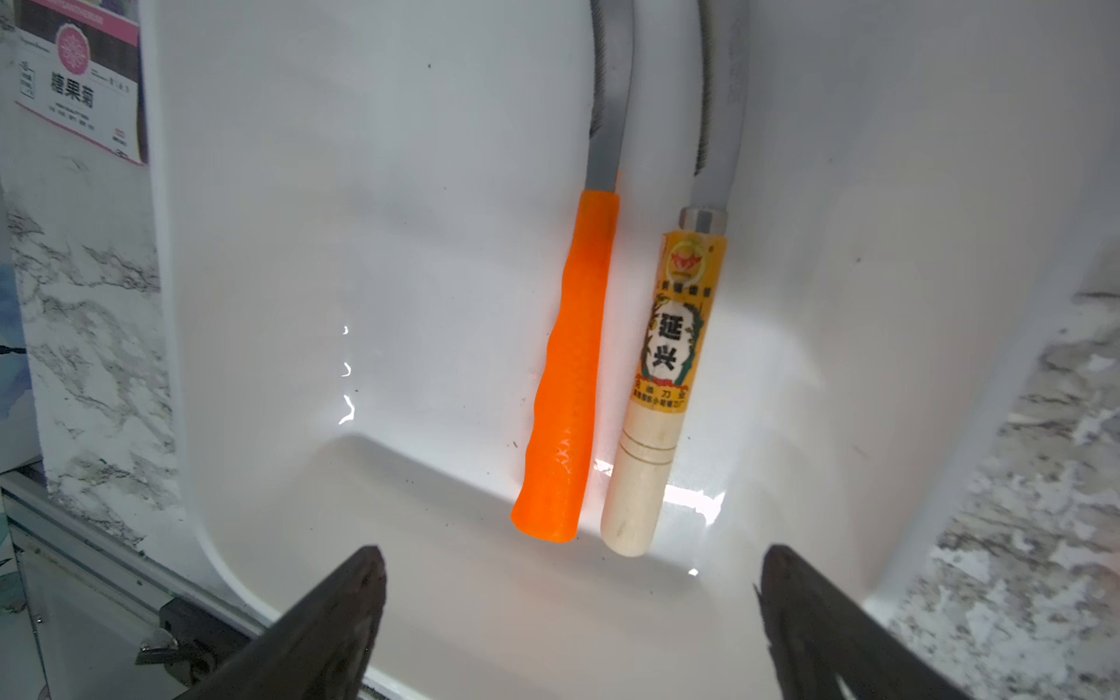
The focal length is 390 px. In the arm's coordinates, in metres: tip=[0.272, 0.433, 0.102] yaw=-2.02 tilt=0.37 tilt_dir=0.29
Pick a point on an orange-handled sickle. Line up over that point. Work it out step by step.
Orange-handled sickle: pixel (557, 453)
Where the gripper would land: (614, 428)
Gap right in the image ≈ -0.022 m
Gap up in the image ≈ -0.007 m
Image right, in the arm's axes = (cos(yaw), sin(yaw)) = (cos(-2.02), sin(-2.02)) = (-0.434, -0.901)
Image up, in the arm's axes = (-sin(yaw), cos(yaw)) = (0.901, -0.434)
Move = gap right · image right + gap up · image up = -0.022 · (-0.434, -0.901) + (-0.007) · (0.901, -0.434) = (0.003, 0.023) m
Target = tip + move = (0.272, 0.433) + (0.003, 0.023) = (0.275, 0.456) m
Distance to move = √(0.003² + 0.023²) = 0.023 m
Lined up before the move (within 0.02 m)? 0.023 ≥ 0.02, so no
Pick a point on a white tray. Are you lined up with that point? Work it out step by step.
White tray: pixel (371, 137)
Where the gripper would land: (614, 428)
Gap right in the image ≈ -0.111 m
Gap up in the image ≈ 0.121 m
Image right, in the arm's axes = (cos(yaw), sin(yaw)) = (cos(-2.02), sin(-2.02)) = (-0.434, -0.901)
Image up, in the arm's axes = (-sin(yaw), cos(yaw)) = (0.901, -0.434)
Move = gap right · image right + gap up · image up = -0.111 · (-0.434, -0.901) + 0.121 · (0.901, -0.434) = (0.157, 0.047) m
Target = tip + move = (0.272, 0.433) + (0.157, 0.047) = (0.429, 0.480) m
Distance to move = √(0.157² + 0.047²) = 0.164 m
Lined up (within 0.02 m)? 0.164 ≥ 0.02, so no
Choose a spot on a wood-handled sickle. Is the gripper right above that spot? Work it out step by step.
Wood-handled sickle: pixel (694, 246)
Where the gripper would land: (614, 428)
Gap right in the image ≈ 0.030 m
Gap up in the image ≈ 0.074 m
Image right, in the arm's axes = (cos(yaw), sin(yaw)) = (cos(-2.02), sin(-2.02)) = (-0.434, -0.901)
Image up, in the arm's axes = (-sin(yaw), cos(yaw)) = (0.901, -0.434)
Move = gap right · image right + gap up · image up = 0.030 · (-0.434, -0.901) + 0.074 · (0.901, -0.434) = (0.054, -0.059) m
Target = tip + move = (0.272, 0.433) + (0.054, -0.059) = (0.326, 0.374) m
Distance to move = √(0.054² + (-0.059)²) = 0.080 m
Lined up (within 0.02 m)? 0.080 ≥ 0.02, so no
